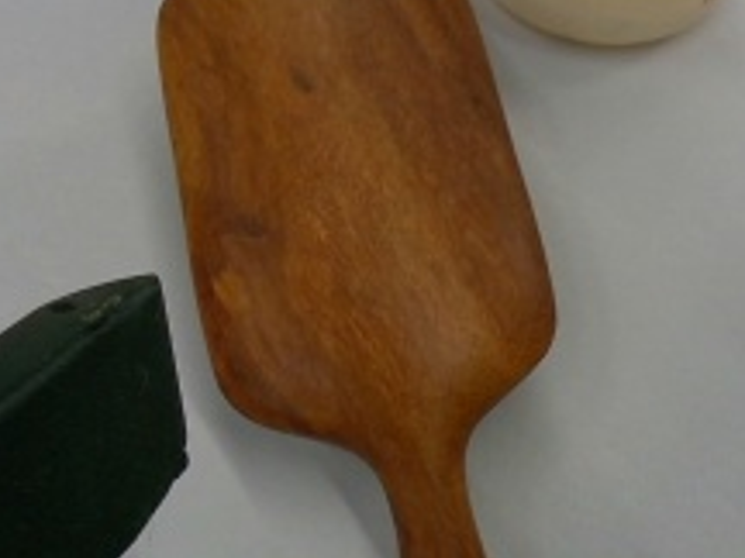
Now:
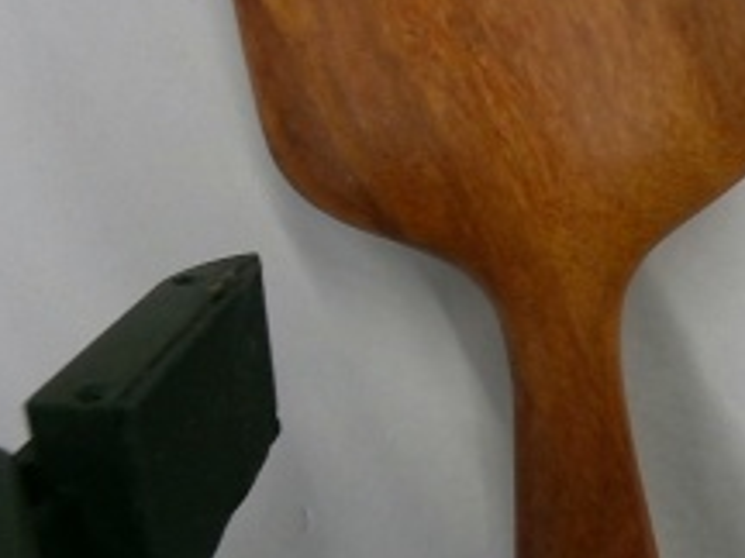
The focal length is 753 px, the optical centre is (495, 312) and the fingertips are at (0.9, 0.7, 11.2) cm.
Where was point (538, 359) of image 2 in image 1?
[410, 502]
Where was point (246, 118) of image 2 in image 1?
[201, 372]
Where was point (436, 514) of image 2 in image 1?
out of view
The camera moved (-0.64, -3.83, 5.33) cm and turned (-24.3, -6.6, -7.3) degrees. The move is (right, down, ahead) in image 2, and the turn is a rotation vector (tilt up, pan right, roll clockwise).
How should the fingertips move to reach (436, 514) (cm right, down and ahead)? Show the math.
Match in image 1: out of view, so can't triangulate
Depth by eye ~ 13.9 cm
Right of the camera = (x - centre x) * depth / focal length = (436 - 495) * 13.9 / 753 = -1.1 cm
Down from the camera = (y - centre y) * depth / focal length = (514 - 312) * 13.9 / 753 = 3.7 cm
Offset = (right, down, depth) - fingertips = (-1.1, 3.7, 13.9) - (0.9, 0.7, 11.2) = (-2.0, 3.0, 2.7) cm
If I closed now, would that point be between the fingertips? no
